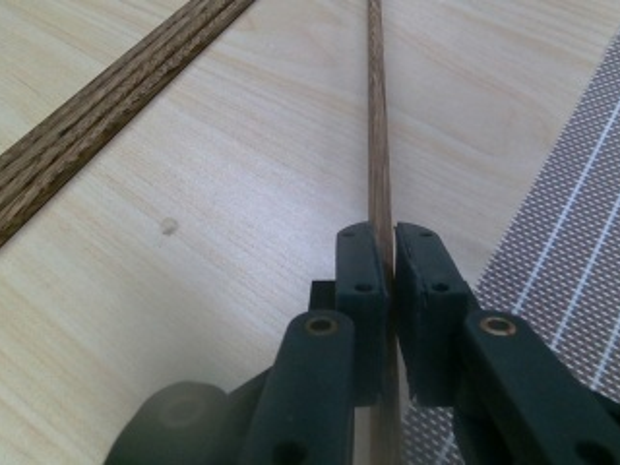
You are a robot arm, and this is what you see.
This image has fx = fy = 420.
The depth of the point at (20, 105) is 17.4 centimetres.
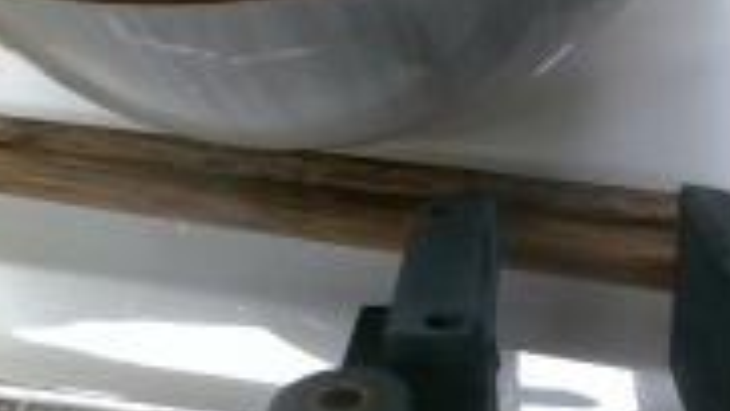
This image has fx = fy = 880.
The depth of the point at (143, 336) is 14.4 centimetres.
